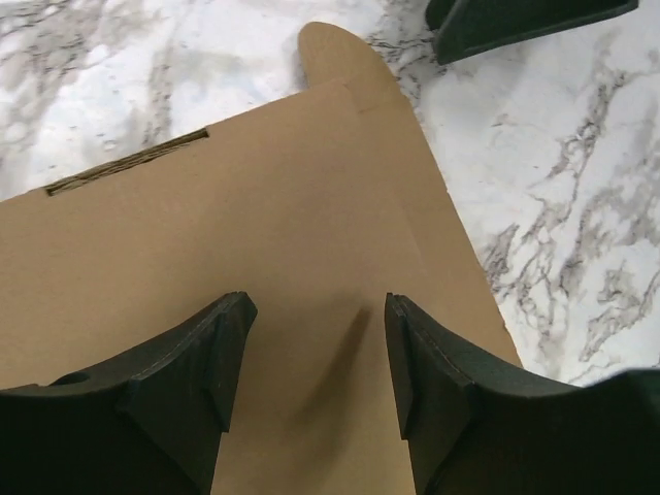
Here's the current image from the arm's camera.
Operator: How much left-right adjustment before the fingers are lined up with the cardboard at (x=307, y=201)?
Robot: left 0.004m
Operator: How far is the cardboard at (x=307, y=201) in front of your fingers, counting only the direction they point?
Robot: 0.043m
